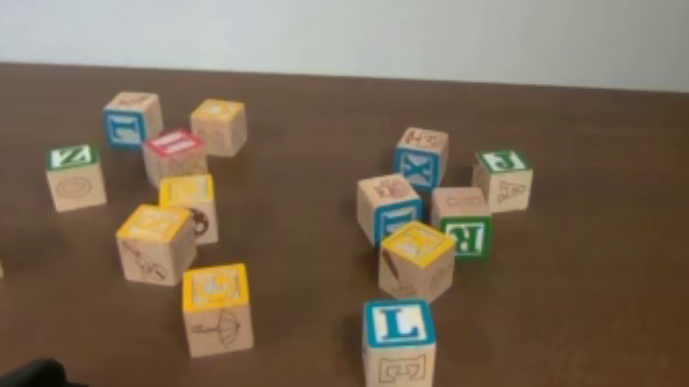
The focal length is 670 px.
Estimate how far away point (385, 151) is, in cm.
52.5
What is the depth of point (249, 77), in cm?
63.9
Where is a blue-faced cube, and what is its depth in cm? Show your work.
Position in the image: (389, 206)
Edges: (359, 219), (412, 188)
Span in pixels = √((412 − 359)² + (219 − 188)²) = 61 px
True span ≈ 3.9 cm
Depth = focal length × true span ÷ span in pixels = 670 × 3.9 ÷ 61 = 42.8 cm
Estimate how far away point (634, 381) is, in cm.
32.3
